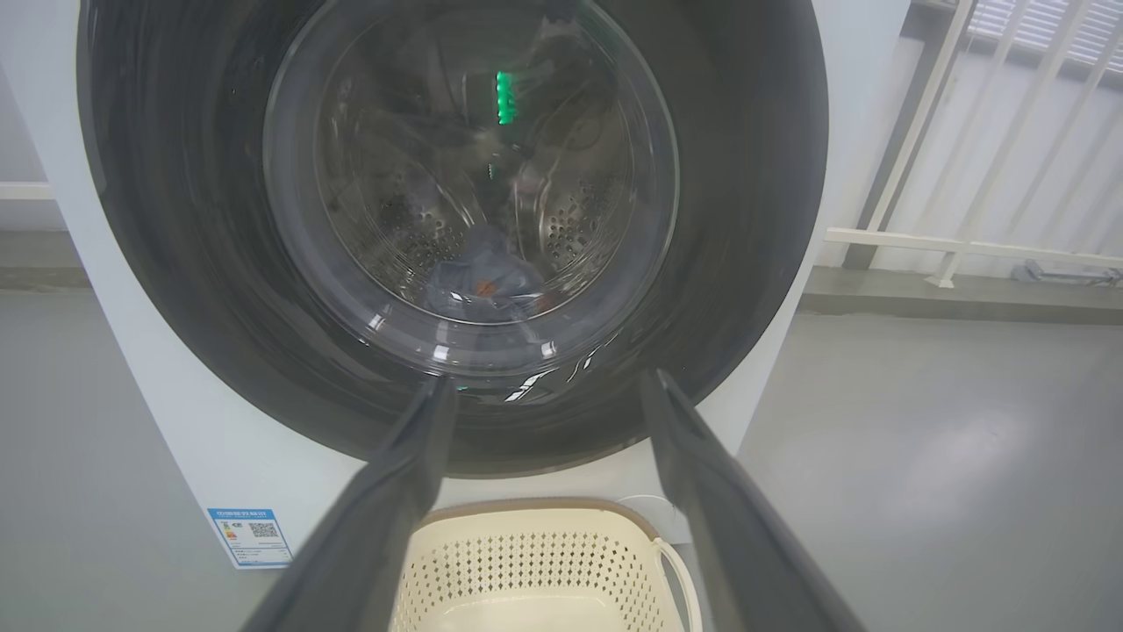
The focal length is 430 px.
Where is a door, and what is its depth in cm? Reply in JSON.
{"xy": [747, 264], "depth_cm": 32.9}
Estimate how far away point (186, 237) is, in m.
0.29
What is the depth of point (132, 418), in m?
0.65
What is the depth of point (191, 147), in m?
0.28
